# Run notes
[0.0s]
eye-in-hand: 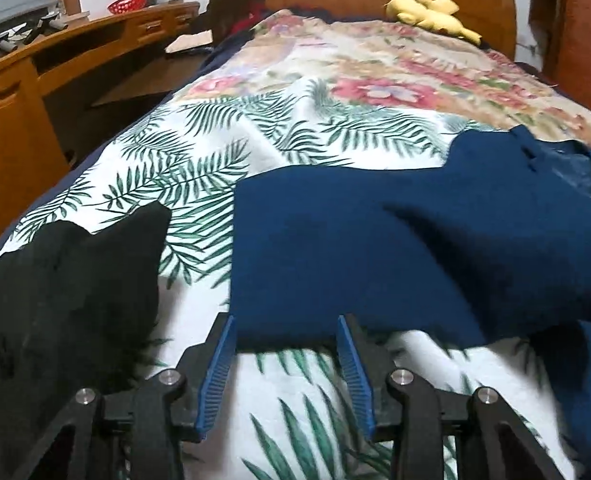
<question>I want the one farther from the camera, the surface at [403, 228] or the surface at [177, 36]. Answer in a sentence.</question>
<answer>I think the surface at [177, 36].</answer>
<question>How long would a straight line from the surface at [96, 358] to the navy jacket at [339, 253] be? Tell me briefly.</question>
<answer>Around 12.3 cm.</answer>
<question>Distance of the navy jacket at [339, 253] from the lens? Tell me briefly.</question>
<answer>Maybe 15.2 cm.</answer>
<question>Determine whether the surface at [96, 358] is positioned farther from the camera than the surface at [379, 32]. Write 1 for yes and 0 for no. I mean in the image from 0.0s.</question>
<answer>0</answer>
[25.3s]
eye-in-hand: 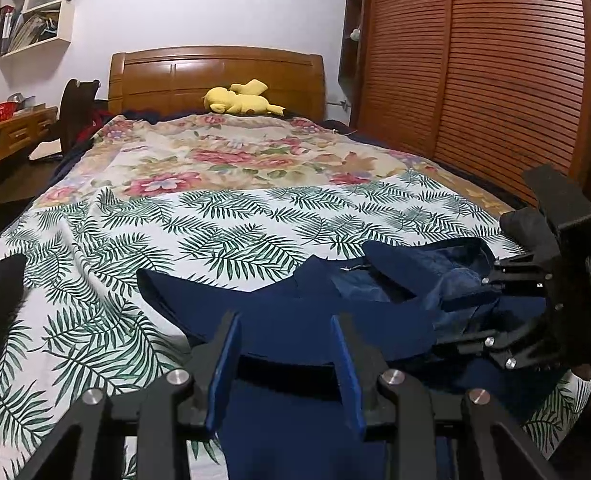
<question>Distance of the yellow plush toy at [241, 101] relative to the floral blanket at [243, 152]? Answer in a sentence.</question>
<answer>It's about 72.2 cm.</answer>
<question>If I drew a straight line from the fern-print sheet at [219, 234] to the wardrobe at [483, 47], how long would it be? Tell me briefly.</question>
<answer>About 119.3 cm, straight-line.</answer>
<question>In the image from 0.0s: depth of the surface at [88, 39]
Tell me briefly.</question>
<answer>About 67.5 cm from the camera.</answer>
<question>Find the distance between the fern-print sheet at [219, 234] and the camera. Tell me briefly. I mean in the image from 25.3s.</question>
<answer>50.3 cm or so.</answer>
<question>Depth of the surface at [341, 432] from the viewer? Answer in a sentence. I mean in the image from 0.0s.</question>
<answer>It's about 10.0 cm away.</answer>
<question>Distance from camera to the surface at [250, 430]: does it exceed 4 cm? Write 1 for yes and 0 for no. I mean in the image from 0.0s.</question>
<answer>1</answer>
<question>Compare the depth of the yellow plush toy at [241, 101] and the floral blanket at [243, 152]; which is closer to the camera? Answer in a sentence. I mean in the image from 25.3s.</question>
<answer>The floral blanket is closest.</answer>
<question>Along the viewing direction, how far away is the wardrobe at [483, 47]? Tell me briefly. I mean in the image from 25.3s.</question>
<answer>79.8 cm.</answer>
